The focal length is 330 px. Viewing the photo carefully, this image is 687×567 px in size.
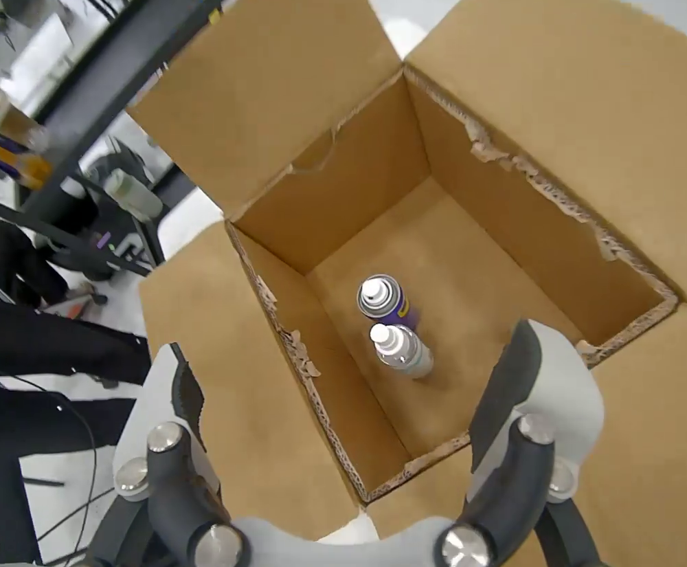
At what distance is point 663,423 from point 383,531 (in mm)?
166

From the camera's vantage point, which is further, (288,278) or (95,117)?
(95,117)

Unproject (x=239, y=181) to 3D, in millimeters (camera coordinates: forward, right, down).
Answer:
(344, -107, -102)

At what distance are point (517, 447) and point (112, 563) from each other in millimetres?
89

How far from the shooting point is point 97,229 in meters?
1.154

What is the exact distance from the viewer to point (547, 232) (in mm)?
258

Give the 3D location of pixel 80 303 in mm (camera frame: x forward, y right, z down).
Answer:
(1311, -1040, 80)

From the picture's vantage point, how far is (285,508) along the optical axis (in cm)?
22.2

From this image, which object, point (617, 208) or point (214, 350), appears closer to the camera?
point (617, 208)

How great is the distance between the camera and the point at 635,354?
170 millimetres

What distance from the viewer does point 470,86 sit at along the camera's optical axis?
0.273m

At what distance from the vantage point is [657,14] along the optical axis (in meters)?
1.020

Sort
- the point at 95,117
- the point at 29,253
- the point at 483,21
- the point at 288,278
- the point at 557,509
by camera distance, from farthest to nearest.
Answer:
the point at 29,253 → the point at 95,117 → the point at 288,278 → the point at 483,21 → the point at 557,509

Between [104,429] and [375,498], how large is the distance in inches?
35.25

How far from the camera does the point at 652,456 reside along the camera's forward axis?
0.143 meters

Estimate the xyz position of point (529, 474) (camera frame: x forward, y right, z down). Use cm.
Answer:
(6.3, 3.8, 3.9)

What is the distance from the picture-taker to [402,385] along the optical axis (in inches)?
14.48

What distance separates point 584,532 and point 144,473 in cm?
10.4

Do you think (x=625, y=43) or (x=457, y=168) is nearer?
(x=625, y=43)

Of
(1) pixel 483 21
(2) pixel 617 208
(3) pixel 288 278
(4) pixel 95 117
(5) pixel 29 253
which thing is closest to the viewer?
(2) pixel 617 208

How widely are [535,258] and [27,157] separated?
0.830 m

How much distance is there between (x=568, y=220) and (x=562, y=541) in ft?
0.701

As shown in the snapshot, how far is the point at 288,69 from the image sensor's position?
313mm
